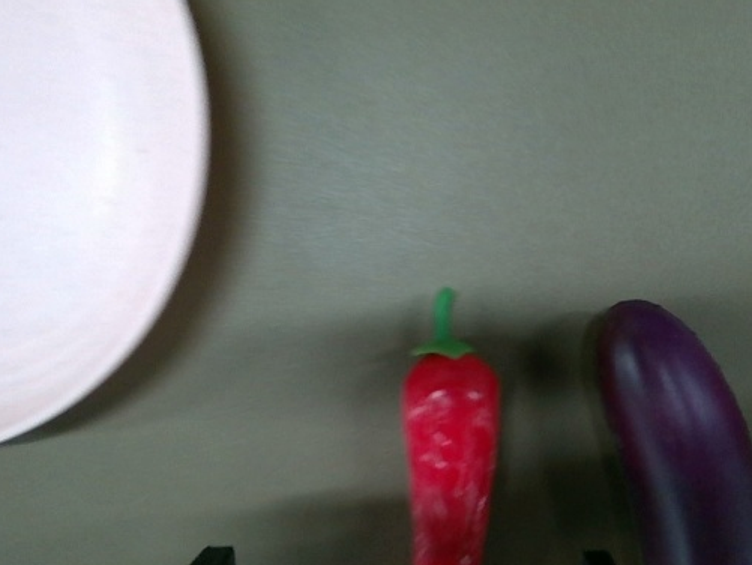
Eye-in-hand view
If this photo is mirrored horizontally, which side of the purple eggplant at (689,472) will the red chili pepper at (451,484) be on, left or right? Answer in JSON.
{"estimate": "right"}
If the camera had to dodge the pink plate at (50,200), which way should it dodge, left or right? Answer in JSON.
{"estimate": "right"}
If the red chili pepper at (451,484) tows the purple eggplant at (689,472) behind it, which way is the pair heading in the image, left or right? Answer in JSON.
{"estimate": "left"}
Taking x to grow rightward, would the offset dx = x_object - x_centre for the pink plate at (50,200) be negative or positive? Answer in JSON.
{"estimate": "negative"}
